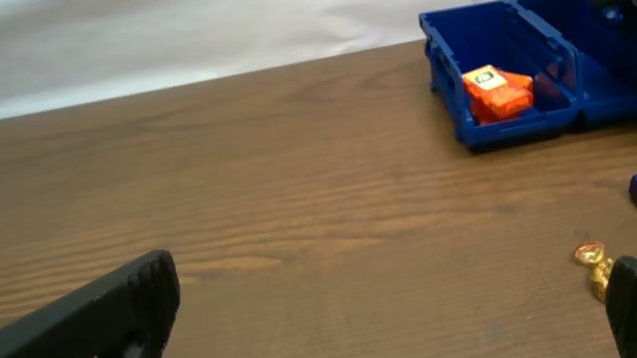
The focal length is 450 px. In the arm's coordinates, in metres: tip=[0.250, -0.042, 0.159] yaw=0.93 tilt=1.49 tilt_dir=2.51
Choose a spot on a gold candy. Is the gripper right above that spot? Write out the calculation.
Gold candy: pixel (589, 254)
Going straight down, the gripper lands: below the image
Error right in the image ≈ 0.105 m
Error up in the image ≈ 0.141 m
Image right, in the arm's axes = (cos(yaw), sin(yaw)) = (cos(0.93), sin(0.93)) = (0.598, 0.802)
Image up, in the arm's axes = (-sin(yaw), cos(yaw)) = (-0.802, 0.598)
Move = error right * image right + error up * image up = 0.105 * (0.598, 0.802) + 0.141 * (-0.802, 0.598) = (-0.050, 0.169) m
Goal = tip + move = (0.250, -0.042) + (-0.050, 0.169) = (0.200, 0.127) m
Distance to move = sqrt((-0.050)^2 + 0.169^2) = 0.176 m
Lined up (within 0.02 m)? 0.176 >= 0.02, so no
